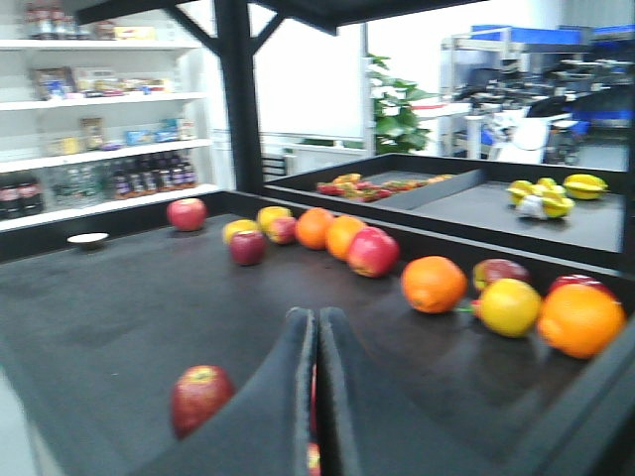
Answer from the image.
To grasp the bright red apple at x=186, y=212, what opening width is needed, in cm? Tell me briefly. To grasp the bright red apple at x=186, y=212, the gripper must open about 10 cm.
